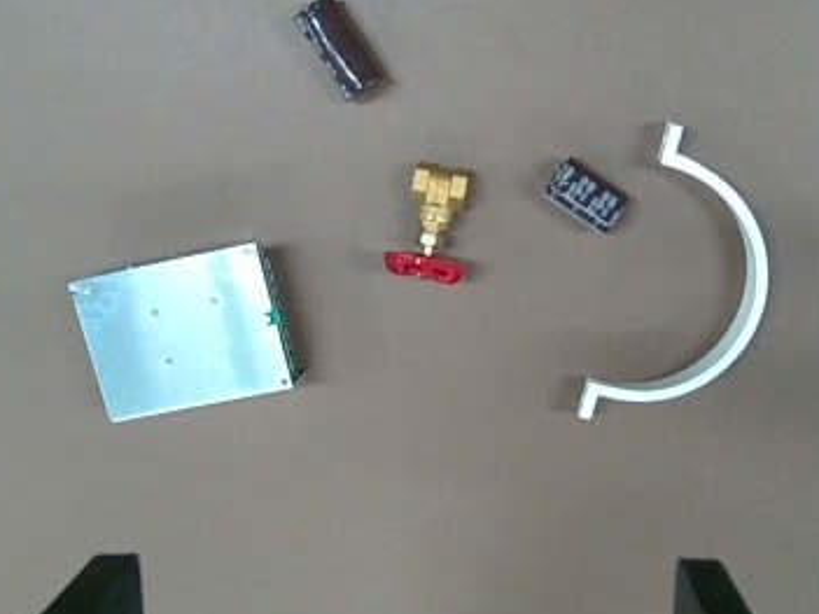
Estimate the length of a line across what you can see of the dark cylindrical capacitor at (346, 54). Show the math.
True size ≈ 6.3 cm
Endpoints: (312, 2), (370, 90)
Size in the image = √((370 - 312)² + (90 - 2)²) = 105 px
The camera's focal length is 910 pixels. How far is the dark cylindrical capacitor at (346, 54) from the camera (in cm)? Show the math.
Depth = focal length × true size / size in the image = 910 × 6.3 / 105 = 54.6 cm
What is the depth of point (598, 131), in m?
0.58
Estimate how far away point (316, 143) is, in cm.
59.6
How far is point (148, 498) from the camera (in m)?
0.65
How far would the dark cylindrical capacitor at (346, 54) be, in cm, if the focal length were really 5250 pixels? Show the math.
Depth = focal length × true size / size in the image = 5250 × 6.3 / 105 = 315.0 cm
